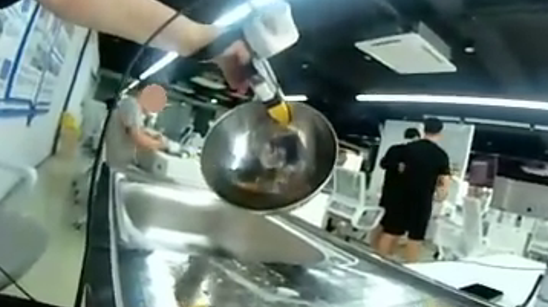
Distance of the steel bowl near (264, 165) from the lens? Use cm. 52.3
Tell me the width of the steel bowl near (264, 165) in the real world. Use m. 0.208
